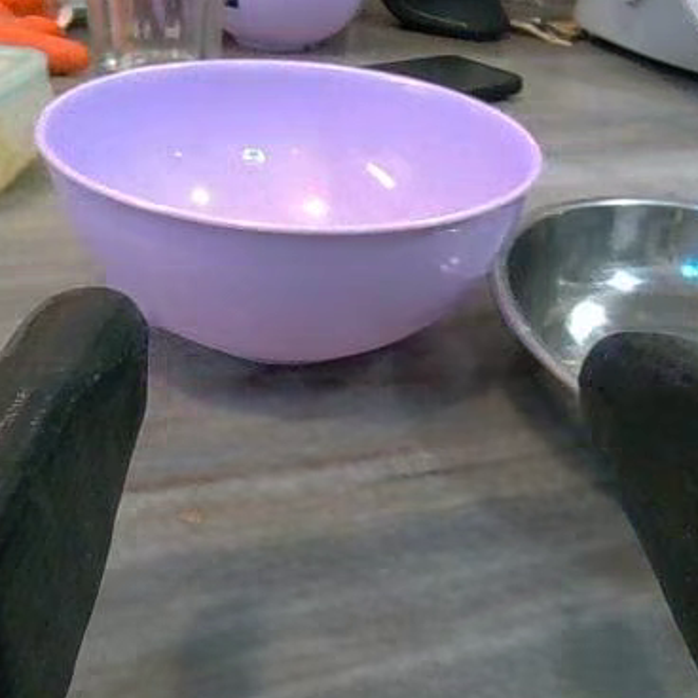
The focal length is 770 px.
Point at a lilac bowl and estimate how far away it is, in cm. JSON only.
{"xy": [291, 211], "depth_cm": 27.0}
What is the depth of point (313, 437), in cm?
20.0
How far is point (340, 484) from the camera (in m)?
0.186
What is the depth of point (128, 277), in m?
0.197
